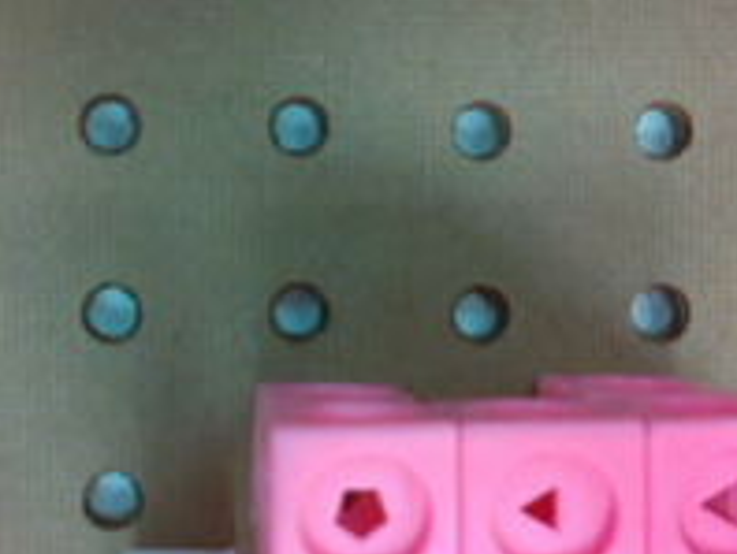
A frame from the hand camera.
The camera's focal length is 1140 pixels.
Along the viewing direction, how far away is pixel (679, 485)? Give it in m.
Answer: Close to 0.115 m.
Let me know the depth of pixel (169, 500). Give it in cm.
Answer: Around 14.4 cm.
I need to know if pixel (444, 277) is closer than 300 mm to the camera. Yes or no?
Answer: Yes
